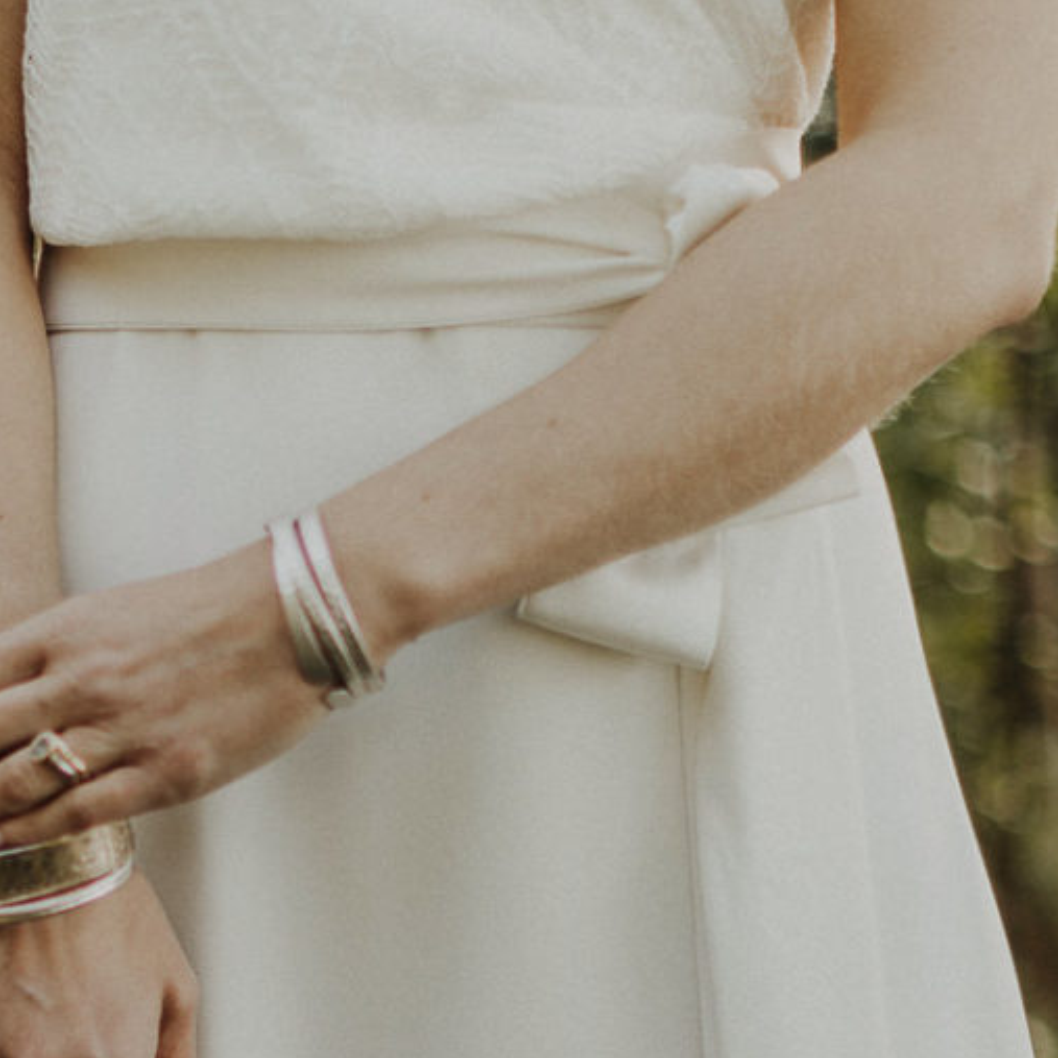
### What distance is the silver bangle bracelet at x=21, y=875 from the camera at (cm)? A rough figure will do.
107 cm

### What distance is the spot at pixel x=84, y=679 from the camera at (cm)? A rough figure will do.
106 cm

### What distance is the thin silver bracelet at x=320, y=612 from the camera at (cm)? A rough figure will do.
106 cm

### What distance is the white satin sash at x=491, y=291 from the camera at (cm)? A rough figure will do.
114 cm

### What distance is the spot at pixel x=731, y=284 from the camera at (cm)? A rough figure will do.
108 cm

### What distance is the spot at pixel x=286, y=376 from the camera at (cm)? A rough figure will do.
116 cm

